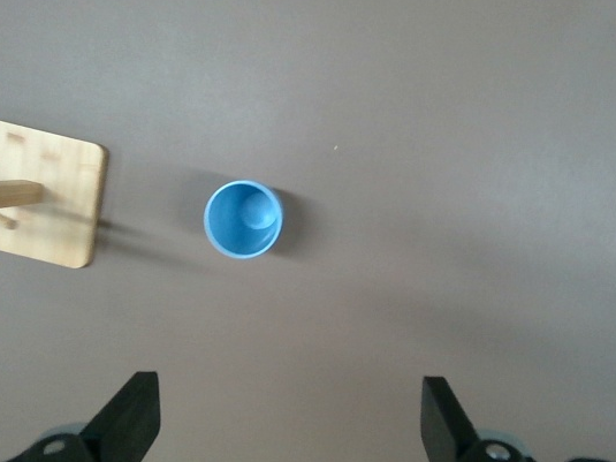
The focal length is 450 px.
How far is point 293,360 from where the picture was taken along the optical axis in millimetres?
588

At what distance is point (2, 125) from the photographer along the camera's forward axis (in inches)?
21.69

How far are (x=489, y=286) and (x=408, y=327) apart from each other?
117 millimetres

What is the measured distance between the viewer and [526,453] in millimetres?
593

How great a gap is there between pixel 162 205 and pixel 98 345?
0.688 ft

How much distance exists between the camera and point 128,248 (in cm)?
57.6

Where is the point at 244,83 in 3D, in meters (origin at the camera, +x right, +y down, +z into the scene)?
(-0.076, -0.178, 0.539)

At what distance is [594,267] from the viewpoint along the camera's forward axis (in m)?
0.55

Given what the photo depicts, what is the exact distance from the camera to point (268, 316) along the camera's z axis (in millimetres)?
581

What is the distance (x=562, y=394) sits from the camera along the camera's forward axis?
1.901 feet

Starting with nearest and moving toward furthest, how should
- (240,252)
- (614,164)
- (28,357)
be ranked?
(240,252) < (614,164) < (28,357)

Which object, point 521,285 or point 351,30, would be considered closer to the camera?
point 351,30

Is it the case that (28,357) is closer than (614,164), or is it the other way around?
(614,164)

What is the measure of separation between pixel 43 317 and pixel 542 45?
2.349 feet

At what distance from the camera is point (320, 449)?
0.60 m

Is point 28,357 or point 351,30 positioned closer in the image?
point 351,30

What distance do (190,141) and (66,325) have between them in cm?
29.7

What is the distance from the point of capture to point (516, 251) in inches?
21.83

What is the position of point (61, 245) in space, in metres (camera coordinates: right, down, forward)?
(-0.312, 0.019, 0.570)

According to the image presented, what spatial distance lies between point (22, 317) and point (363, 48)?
1.831ft

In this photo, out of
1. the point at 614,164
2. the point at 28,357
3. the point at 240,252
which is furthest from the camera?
the point at 28,357

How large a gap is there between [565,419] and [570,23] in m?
0.50

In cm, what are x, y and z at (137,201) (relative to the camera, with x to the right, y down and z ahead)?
(-21.4, -3.8, 56.6)
